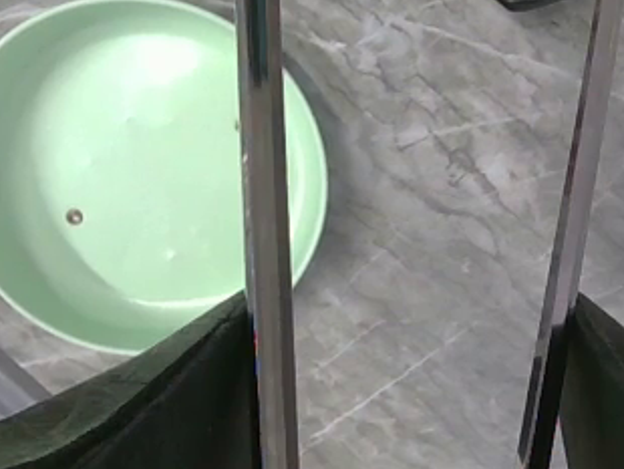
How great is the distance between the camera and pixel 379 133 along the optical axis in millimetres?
261

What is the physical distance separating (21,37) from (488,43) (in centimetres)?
13.7

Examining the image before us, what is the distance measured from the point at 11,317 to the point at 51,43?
130 mm

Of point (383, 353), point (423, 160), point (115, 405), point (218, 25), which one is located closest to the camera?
point (115, 405)

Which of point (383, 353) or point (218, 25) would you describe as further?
point (383, 353)

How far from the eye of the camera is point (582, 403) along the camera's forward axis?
4.46 inches

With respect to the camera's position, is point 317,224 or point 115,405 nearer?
point 115,405

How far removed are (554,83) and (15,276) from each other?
0.590ft

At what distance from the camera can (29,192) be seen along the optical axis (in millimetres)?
272

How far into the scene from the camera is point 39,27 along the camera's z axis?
0.24 m

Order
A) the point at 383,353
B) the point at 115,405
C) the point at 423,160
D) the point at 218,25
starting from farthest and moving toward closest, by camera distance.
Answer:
the point at 383,353 > the point at 423,160 > the point at 218,25 > the point at 115,405

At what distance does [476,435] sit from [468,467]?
1.7 centimetres

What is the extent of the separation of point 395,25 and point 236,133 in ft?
0.21

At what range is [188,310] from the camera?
27.9cm

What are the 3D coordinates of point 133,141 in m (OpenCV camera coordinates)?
(-0.057, -0.031, 0.270)

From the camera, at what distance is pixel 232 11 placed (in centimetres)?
25.5

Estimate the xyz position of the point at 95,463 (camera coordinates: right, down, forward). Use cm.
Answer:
(-2.0, 2.2, 8.1)

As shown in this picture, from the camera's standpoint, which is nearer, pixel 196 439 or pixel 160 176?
pixel 196 439

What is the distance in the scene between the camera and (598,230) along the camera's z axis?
257 millimetres

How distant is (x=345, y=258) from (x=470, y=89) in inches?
3.03

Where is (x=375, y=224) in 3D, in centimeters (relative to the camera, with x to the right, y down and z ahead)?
(2.3, -0.4, 27.7)

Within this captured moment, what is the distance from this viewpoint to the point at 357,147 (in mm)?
266

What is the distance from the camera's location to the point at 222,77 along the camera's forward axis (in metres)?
0.26
